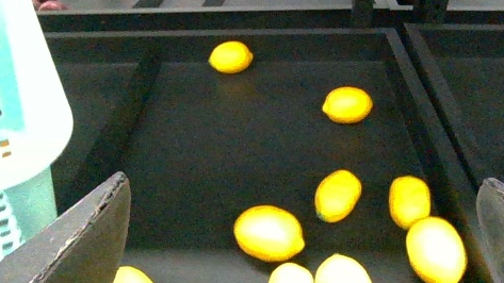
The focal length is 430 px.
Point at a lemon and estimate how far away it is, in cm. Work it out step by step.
Pixel: (435, 248)
Edges: (410, 262), (462, 245)
Apparent size = √((462 − 410)² + (262 − 245)²) = 55 px
True size ≈ 6.5 cm
Distance = focal length × true size ÷ apparent size = 430 × 6.5 ÷ 55 = 50.8 cm
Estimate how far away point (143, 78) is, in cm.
87.6
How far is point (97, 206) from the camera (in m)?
0.08
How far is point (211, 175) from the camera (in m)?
0.68
